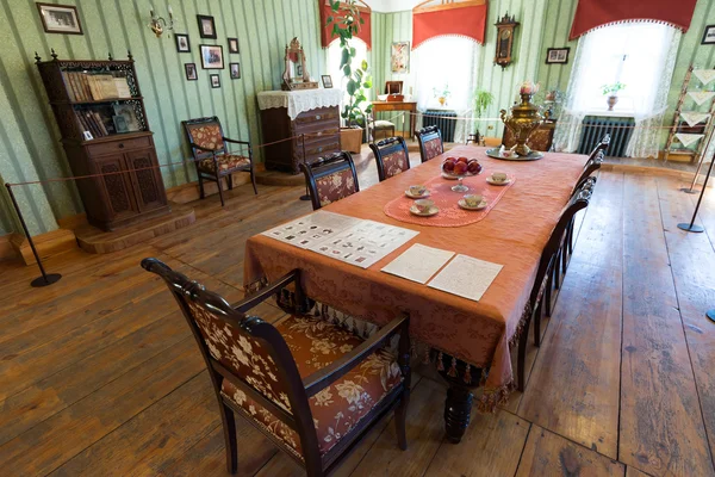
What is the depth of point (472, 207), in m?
1.827
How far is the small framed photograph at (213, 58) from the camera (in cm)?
435.5
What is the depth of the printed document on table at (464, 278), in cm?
123.2
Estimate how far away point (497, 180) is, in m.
2.240
